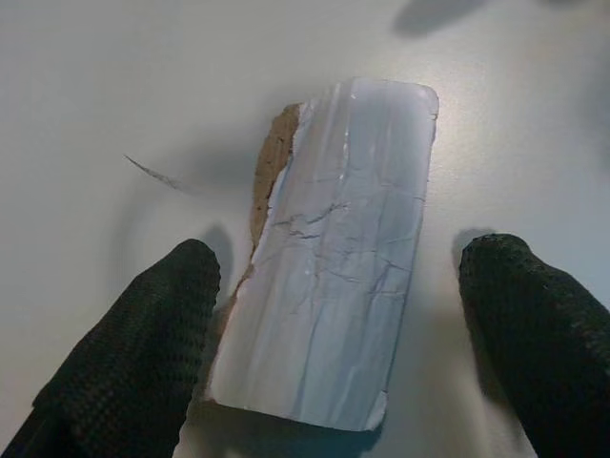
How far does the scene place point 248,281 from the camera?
4.18 inches

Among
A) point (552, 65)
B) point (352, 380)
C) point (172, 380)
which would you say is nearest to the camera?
point (172, 380)

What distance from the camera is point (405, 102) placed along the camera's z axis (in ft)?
0.350

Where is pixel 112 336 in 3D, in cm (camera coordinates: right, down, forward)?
(-3.2, 1.8, 6.4)

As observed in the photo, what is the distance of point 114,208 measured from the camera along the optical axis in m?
0.128

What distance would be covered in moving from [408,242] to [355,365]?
0.100 feet

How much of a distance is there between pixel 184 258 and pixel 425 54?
0.102m

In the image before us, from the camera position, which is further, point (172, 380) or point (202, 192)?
point (202, 192)

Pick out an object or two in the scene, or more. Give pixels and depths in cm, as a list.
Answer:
- flattened wrapper (330, 257): 9.4 cm

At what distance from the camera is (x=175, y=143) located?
0.435 ft

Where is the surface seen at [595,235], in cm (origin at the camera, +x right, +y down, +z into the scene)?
(7.6, 0.2, 10.1)

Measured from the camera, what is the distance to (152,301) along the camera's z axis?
7.3 cm

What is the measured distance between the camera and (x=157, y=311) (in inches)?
2.80

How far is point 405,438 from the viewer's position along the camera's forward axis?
91 millimetres

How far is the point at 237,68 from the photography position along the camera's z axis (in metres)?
0.140

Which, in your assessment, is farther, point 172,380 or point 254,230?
point 254,230

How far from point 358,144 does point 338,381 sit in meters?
0.059

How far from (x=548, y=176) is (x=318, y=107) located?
6.9 cm
